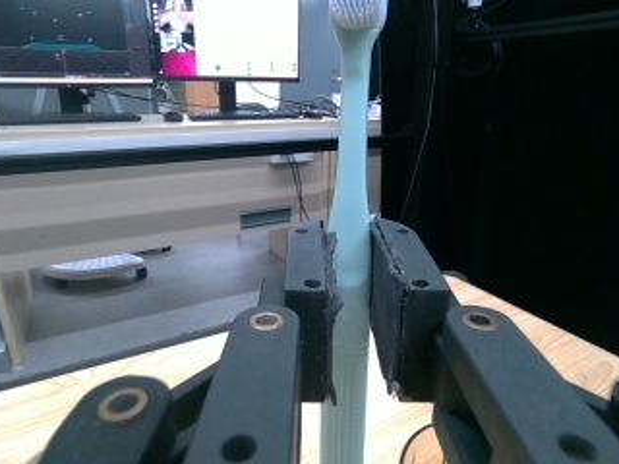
| the upright toothbrush located at (x=351, y=240) z-depth | 0.3 ft |
| camera-to-point at (x=105, y=74) distance | 5.0 ft |
| Euclidean the point at (x=552, y=271)–the upright toothbrush located at (x=351, y=240) | 4.5 ft |
| measured depth of the point at (x=552, y=271) | 4.2 ft |
